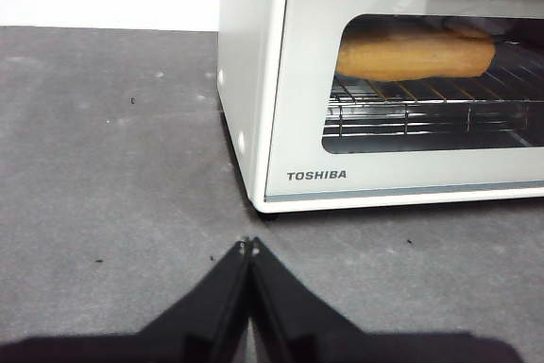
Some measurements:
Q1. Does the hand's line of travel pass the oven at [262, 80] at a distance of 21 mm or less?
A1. Nope

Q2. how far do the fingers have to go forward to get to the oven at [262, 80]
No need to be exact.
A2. 14 cm

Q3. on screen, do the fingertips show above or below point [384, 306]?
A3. Above

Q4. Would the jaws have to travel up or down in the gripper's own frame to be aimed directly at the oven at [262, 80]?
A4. Up

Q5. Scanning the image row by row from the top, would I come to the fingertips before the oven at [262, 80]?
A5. Nope

